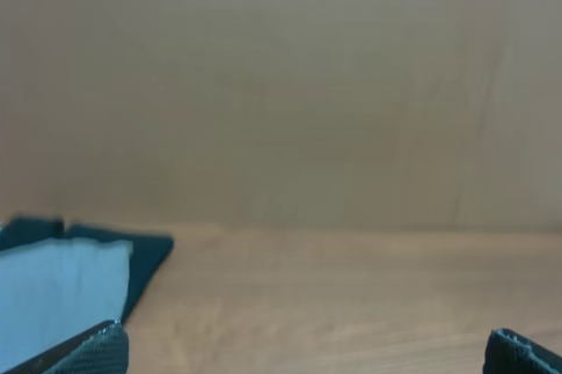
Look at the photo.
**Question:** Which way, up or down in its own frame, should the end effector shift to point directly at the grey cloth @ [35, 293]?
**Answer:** down

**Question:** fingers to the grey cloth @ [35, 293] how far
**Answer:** 0.412 m

